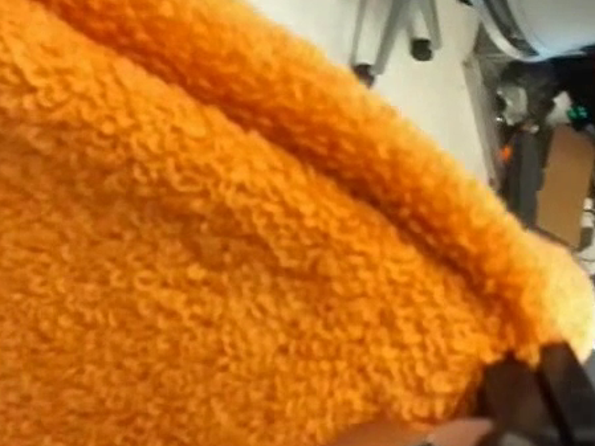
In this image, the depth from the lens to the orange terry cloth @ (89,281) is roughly sixteen centimetres.
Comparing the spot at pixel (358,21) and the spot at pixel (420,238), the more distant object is the spot at pixel (358,21).
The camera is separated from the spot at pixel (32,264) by sixteen centimetres.
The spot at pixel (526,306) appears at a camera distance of fifteen centimetres.
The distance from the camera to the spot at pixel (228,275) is fifteen centimetres.
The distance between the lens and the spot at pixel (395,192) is fifteen centimetres.
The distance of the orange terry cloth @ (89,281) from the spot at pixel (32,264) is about one centimetre.
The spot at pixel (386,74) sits two hundred forty-eight centimetres from the camera.
